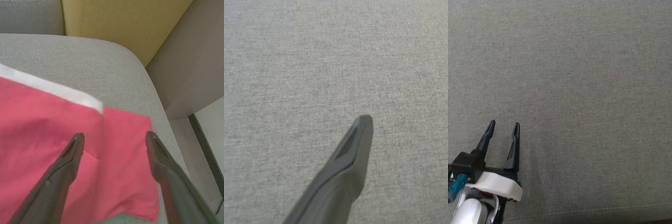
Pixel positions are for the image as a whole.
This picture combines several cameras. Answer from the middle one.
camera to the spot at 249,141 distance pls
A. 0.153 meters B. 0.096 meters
A

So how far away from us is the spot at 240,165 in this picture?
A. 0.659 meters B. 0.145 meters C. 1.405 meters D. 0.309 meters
B

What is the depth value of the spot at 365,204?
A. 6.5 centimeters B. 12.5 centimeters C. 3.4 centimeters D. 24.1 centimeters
B

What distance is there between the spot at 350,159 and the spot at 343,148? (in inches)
0.3 inches

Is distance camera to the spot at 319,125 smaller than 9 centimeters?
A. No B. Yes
A

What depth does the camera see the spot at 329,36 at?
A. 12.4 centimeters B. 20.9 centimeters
B

